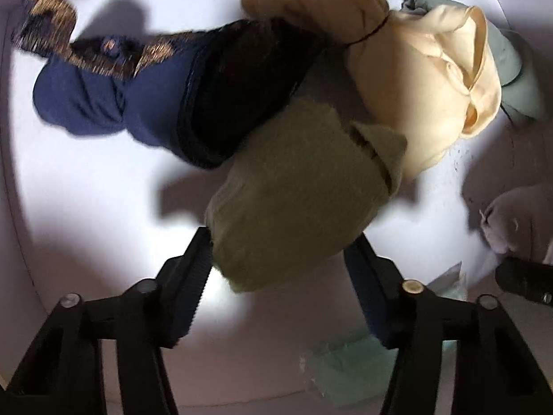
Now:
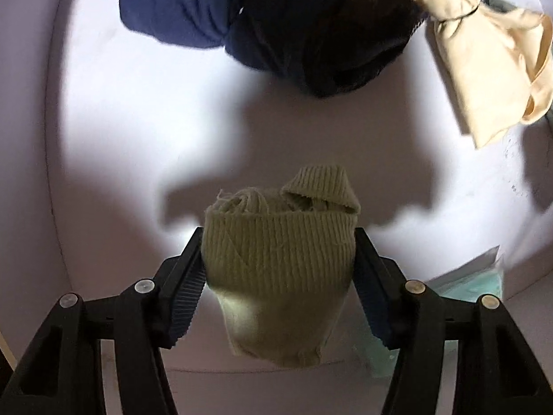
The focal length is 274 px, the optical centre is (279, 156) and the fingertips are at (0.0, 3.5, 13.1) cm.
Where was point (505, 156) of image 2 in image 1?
[455, 169]
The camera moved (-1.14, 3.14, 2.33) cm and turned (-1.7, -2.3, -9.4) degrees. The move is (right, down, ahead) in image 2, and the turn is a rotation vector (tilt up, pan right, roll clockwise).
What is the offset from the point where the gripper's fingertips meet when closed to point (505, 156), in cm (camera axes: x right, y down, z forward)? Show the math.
Same point in image 1: (455, 169)
Lens distortion: too large to triangulate
Depth: about 16.2 cm
Right of the camera: about 18.1 cm
Down from the camera: about -0.1 cm
From the fingertips = (right, down, depth) - fingertips = (18.1, -0.1, 16.2) - (0.0, 3.5, 13.1) = (18.1, -3.6, 3.1) cm
Between the fingers? no
